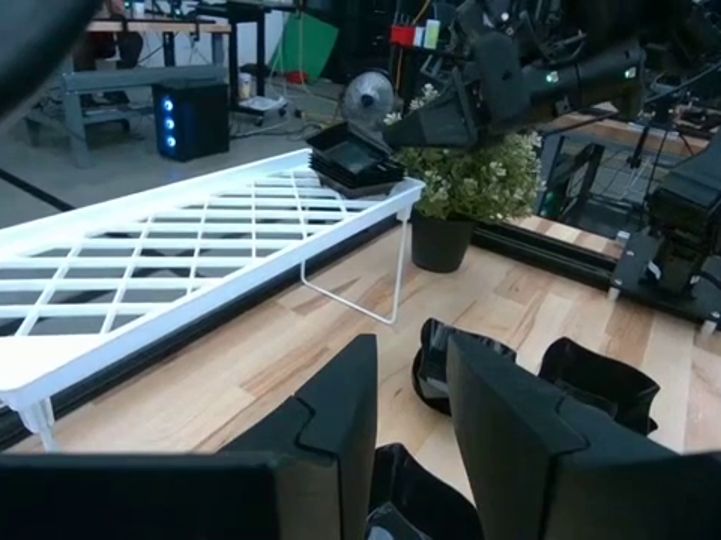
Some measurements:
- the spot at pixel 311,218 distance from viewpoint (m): 0.357
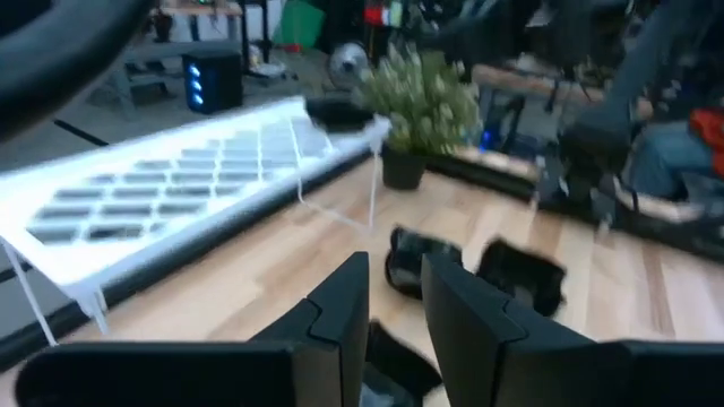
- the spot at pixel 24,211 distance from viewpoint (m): 0.224
